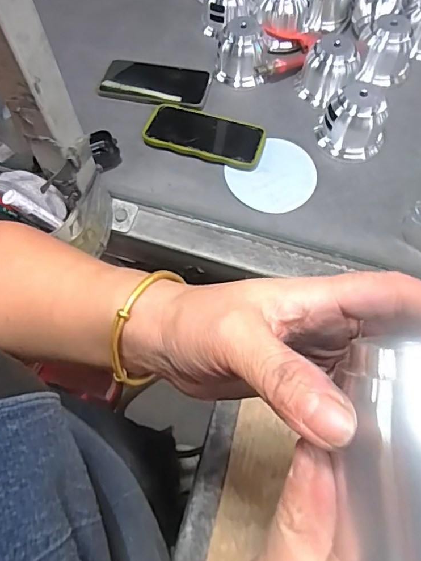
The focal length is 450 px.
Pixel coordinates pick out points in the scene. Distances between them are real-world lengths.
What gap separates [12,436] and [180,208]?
0.412 m

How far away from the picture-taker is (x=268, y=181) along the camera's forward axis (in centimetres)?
58.4

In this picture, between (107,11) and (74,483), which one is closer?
(74,483)

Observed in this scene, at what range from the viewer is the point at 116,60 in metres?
0.673

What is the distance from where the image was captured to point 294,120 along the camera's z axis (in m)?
0.616

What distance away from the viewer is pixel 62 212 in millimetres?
477

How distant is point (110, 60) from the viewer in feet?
2.219

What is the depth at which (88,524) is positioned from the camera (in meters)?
0.248

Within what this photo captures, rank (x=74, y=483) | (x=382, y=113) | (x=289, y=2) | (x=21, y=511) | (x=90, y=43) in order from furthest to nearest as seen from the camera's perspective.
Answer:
(x=90, y=43)
(x=289, y=2)
(x=382, y=113)
(x=74, y=483)
(x=21, y=511)

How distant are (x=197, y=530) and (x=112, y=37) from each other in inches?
27.01

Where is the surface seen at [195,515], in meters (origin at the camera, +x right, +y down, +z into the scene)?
(-0.016, 0.201, 0.476)

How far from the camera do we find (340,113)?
0.557m

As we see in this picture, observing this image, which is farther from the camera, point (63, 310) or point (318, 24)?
point (318, 24)

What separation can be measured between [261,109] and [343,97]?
0.122 meters

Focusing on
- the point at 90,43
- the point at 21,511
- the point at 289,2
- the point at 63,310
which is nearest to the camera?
the point at 21,511

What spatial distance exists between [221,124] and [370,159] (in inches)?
8.19

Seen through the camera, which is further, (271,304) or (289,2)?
(289,2)

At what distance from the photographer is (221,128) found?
61.1 cm

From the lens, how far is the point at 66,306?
265 mm

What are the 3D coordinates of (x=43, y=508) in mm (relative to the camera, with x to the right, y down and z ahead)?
(-67, 85, 203)

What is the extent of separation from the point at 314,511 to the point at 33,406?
0.124 m

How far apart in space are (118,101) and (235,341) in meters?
0.569

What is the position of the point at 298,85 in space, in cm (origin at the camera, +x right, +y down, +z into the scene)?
(13.6, -30.1, 65.6)
